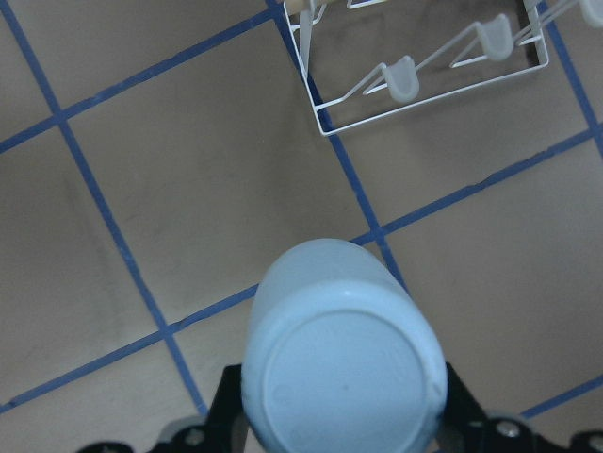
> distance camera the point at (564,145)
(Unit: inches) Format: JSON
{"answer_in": 17.1}
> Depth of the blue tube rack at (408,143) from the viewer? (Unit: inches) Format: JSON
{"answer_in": null}
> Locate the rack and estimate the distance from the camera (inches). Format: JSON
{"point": [402, 81], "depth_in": 11.0}
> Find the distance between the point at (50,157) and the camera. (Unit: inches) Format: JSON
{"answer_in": 17.2}
